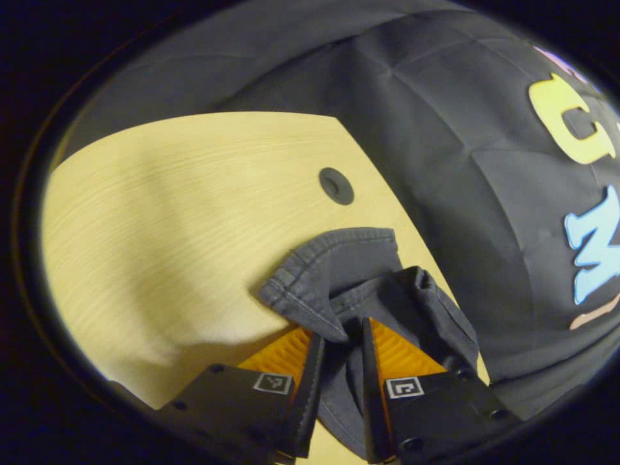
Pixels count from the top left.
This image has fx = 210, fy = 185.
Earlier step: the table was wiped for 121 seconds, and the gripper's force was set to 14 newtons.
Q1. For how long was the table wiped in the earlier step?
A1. 121 seconds

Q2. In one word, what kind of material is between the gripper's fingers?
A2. Fabric

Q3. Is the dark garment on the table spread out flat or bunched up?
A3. Bunched up

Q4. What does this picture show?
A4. A two-fingered gripper is at a piece of dark grey fabric on a light wooden table, with black cloth and colourful letters behind it.

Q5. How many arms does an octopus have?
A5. An octopus has eight arms.

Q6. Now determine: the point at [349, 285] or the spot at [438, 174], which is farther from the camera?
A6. spot at [438, 174]

